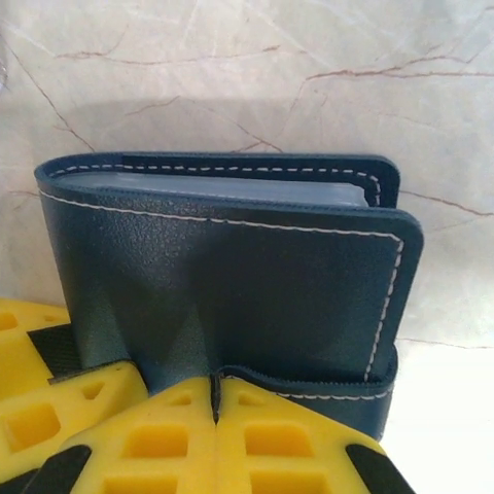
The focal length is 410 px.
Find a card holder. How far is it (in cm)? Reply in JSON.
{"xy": [280, 295], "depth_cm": 7.7}
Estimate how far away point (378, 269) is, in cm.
6.8
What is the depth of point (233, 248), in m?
0.074
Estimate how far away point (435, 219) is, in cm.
8.0
